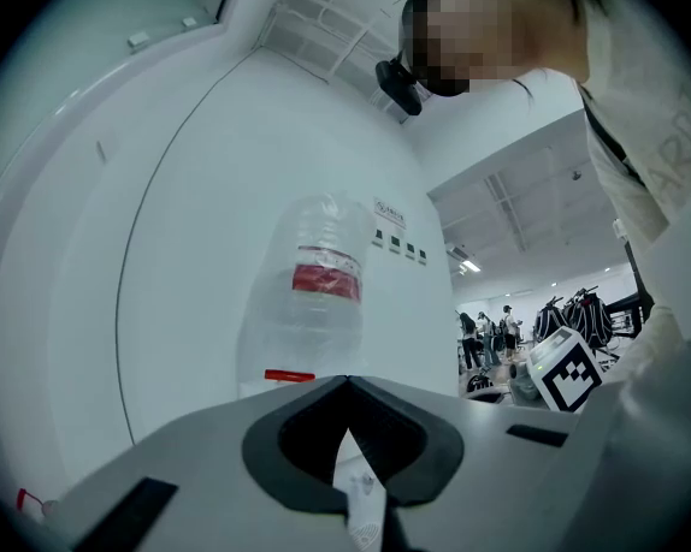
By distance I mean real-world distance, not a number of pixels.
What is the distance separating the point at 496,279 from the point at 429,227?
604.4 cm

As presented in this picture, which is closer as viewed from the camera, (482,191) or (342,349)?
(342,349)

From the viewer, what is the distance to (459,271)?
198.16 inches

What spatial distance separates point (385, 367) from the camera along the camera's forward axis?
0.74 meters

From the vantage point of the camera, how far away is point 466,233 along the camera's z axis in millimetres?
4020

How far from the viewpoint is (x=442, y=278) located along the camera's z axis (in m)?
1.28

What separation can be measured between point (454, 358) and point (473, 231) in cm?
403.3

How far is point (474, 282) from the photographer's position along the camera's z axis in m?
5.34

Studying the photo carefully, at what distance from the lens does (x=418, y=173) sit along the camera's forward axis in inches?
61.06

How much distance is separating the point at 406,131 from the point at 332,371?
2505 millimetres

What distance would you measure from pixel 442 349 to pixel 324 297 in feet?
3.54

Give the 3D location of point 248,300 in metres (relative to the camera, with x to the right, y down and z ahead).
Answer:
(-0.273, 0.066, 0.477)

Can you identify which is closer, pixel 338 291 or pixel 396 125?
pixel 338 291

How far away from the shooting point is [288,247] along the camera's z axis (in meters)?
0.41

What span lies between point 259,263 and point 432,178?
176.5cm

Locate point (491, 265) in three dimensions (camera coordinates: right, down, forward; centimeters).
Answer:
(483.9, -41.5, 501.2)

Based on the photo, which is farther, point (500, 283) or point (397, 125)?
point (500, 283)

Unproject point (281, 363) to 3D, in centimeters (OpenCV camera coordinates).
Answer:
(-14.4, 19.3, 36.5)

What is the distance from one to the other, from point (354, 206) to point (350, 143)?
0.84m

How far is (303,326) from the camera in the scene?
1.223ft

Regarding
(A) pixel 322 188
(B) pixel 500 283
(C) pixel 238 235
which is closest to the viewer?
(C) pixel 238 235

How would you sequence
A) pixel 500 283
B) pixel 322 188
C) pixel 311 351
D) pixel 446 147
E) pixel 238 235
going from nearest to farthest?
pixel 311 351 < pixel 238 235 < pixel 322 188 < pixel 446 147 < pixel 500 283

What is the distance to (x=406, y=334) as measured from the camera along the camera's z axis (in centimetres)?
87.1
